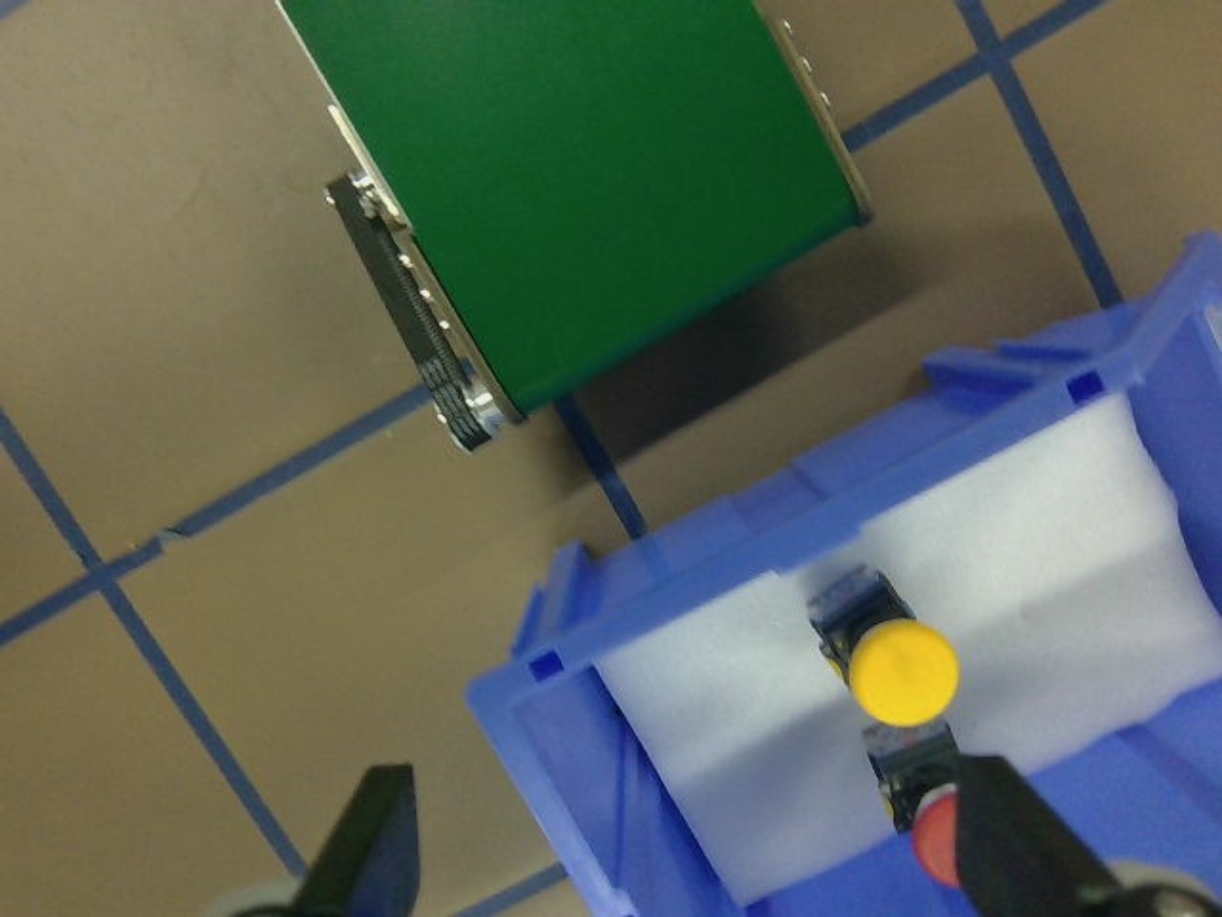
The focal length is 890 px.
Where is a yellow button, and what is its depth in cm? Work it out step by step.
Position in the image: (902, 667)
Endpoints: (850, 672), (957, 672)
Apparent size = 957 - 850 = 107 px
Real size ≈ 3.7 cm
Depth = focal length × real size / apparent size = 890 × 3.7 / 107 = 30.8 cm
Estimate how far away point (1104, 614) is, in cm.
39.4
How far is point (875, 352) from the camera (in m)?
0.405
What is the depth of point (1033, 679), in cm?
39.9
